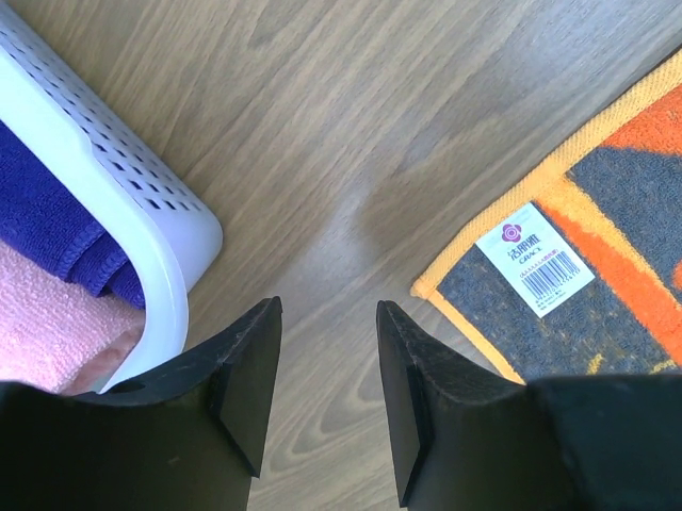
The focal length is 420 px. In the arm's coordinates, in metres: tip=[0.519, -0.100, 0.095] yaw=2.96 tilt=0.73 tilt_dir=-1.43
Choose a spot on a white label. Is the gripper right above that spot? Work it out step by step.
White label: at (524, 247)
Going straight down, the gripper lands at: (370, 264)
Gap right in the image ≈ 0.074 m
Gap up in the image ≈ 0.013 m
Image right, in the arm's axes = (cos(yaw), sin(yaw)) = (cos(2.96), sin(2.96)) = (-0.984, 0.181)
Image up, in the arm's axes = (-sin(yaw), cos(yaw)) = (-0.181, -0.984)
Move = gap right * image right + gap up * image up = 0.074 * (-0.984, 0.181) + 0.013 * (-0.181, -0.984) = (-0.075, 0.001) m
Goal = tip + move = (0.519, -0.100) + (-0.075, 0.001) = (0.444, -0.099) m
Length of the move = sqrt((-0.075)^2 + 0.001^2) = 0.075 m
Lined up (within 0.02 m)? 0.075 >= 0.02, so no
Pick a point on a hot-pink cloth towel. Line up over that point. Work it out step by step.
Hot-pink cloth towel: at (65, 338)
Going straight down, the gripper lands at: (370, 264)
Gap right in the image ≈ -0.128 m
Gap up in the image ≈ -0.027 m
Image right, in the arm's axes = (cos(yaw), sin(yaw)) = (cos(2.96), sin(2.96)) = (-0.984, 0.181)
Image up, in the arm's axes = (-sin(yaw), cos(yaw)) = (-0.181, -0.984)
Move = gap right * image right + gap up * image up = -0.128 * (-0.984, 0.181) + (-0.027) * (-0.181, -0.984) = (0.131, 0.003) m
Goal = tip + move = (0.519, -0.100) + (0.131, 0.003) = (0.650, -0.097) m
Length of the move = sqrt(0.131^2 + 0.003^2) = 0.131 m
Lined up before moving (within 0.02 m)? 0.131 >= 0.02, so no
